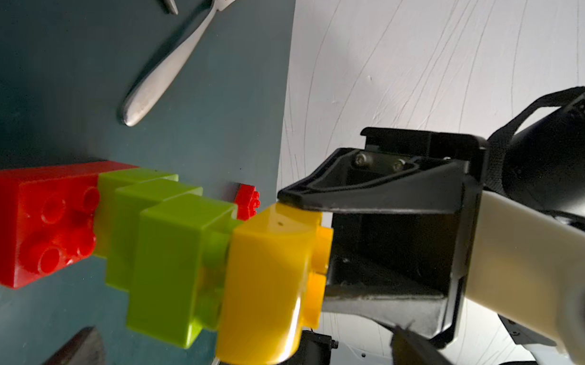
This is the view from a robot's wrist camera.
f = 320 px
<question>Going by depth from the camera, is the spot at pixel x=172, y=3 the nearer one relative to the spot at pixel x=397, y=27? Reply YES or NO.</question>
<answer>YES.</answer>
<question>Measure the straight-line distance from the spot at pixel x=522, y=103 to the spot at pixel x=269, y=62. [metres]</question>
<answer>0.468</answer>
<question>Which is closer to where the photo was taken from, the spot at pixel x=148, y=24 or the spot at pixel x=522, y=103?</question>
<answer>spot at pixel x=148, y=24</answer>
